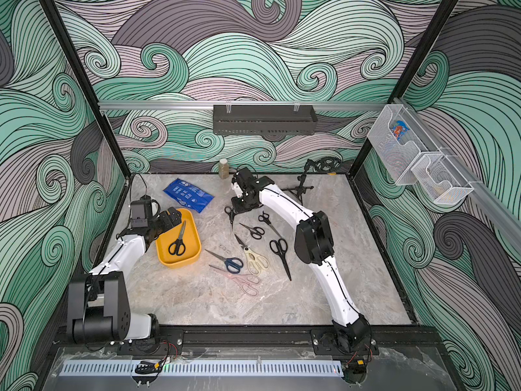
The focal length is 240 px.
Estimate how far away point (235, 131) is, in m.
1.052
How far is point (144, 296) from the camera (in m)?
0.843
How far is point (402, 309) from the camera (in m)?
0.817
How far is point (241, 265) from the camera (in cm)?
91.2
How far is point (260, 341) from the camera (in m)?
0.761
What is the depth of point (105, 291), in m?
0.432
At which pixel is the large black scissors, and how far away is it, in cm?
(279, 247), 96.8 cm
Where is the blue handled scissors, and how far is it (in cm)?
(233, 265), 91.1 cm
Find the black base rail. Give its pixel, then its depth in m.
(398, 340), 0.759 m
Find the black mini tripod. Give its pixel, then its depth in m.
(326, 165), 0.932 m
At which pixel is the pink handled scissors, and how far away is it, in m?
(247, 282), 0.871 m
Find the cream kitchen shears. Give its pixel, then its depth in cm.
(255, 261), 92.0 cm
